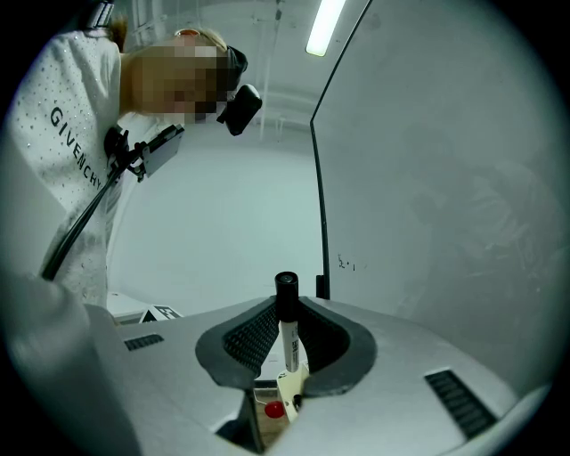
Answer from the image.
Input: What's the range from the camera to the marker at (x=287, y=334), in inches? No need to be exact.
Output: 4 inches
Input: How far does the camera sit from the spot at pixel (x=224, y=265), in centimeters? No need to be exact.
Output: 126 centimeters
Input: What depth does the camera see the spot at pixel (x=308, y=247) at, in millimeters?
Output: 1488 millimeters
